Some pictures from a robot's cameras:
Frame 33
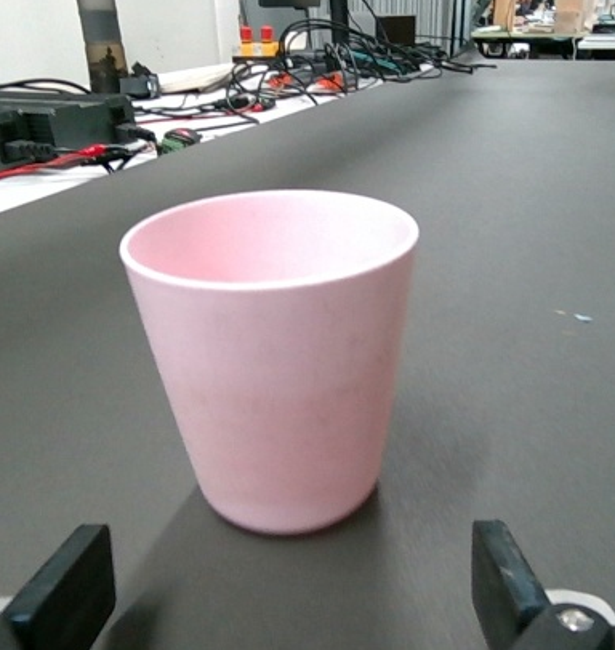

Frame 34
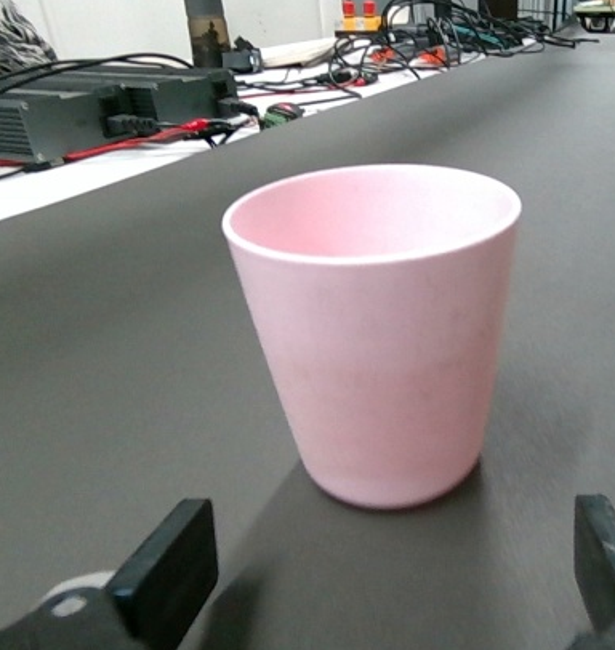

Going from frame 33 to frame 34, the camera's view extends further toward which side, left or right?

left

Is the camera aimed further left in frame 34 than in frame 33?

yes

